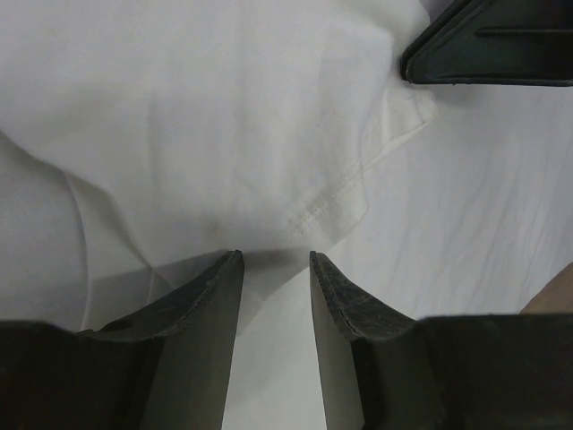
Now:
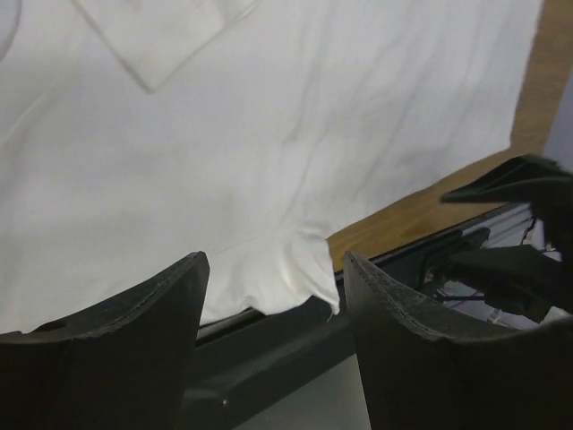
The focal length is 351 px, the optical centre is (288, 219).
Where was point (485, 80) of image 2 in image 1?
[559, 194]
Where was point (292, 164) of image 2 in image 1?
hidden
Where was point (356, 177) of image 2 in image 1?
hidden
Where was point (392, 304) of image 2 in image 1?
on the gripper
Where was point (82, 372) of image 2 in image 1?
on the gripper
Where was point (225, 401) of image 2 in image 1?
out of view
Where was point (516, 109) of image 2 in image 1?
out of view
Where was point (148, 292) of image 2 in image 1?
on the gripper
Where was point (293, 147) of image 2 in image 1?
hidden
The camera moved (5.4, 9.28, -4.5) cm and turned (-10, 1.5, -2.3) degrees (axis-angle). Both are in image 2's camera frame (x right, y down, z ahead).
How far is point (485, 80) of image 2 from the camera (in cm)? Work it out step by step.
Match in image 1: (559, 194)
Lens distortion: small
Without the rotation = (559, 194) rotated by (10, -1.5, 2.3) degrees = (553, 143)
Parallax in x = 553 - 485 = 68 px
Pixels from centre = 553 - 288 = 265 px
Depth = (focal length * move right - pixels from centre * move ahead) / parallax = (351 * 5.4 - 265 * (-4.5)) / 68 = (1895.4 - (-1192.5)) / 68 = 3087.9 / 68 = 45.4 cm
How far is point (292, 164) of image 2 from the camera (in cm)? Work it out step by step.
Match in image 1: hidden, so can't triangulate
Estimated depth ~ 29.3 cm
